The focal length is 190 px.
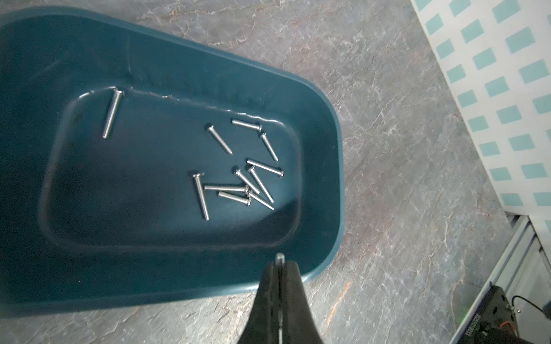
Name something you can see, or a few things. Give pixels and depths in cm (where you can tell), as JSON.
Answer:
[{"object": "single screw", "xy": [279, 256]}, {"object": "screws", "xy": [247, 181], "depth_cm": 20.0}]

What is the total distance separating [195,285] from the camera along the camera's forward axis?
12.3 cm

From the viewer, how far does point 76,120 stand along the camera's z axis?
0.521 feet

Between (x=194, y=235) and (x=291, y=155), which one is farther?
(x=291, y=155)

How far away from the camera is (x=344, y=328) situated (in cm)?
21.8

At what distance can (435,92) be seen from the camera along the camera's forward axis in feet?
1.247

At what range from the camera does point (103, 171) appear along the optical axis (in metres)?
0.160

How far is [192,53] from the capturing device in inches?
5.61

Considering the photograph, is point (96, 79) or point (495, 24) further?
point (495, 24)

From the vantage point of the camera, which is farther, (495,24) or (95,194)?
(495,24)

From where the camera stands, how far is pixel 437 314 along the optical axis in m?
0.277

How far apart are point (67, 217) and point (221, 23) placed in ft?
0.763

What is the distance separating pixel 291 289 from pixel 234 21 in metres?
0.272

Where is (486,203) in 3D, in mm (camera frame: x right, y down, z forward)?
(415, 68, 380)

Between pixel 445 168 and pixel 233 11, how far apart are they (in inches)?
16.40

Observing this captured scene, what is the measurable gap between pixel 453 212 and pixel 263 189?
350 mm

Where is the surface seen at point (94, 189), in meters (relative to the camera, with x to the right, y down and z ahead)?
(-0.149, 0.017, 0.156)

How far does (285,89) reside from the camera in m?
0.180
